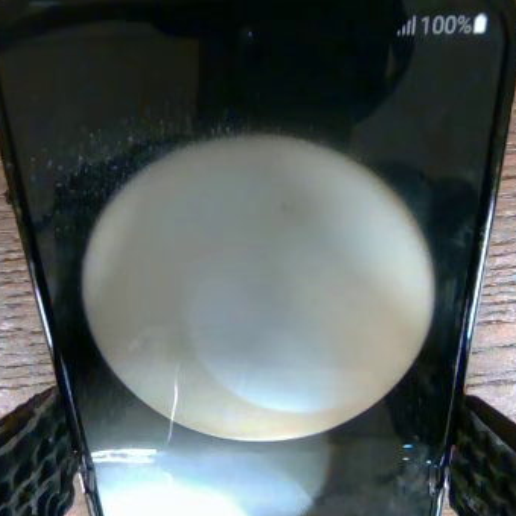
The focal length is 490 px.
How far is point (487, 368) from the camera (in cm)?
9.4
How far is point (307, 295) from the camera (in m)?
0.076
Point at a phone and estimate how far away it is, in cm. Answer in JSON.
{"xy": [249, 117], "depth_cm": 6.9}
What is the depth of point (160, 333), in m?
0.078
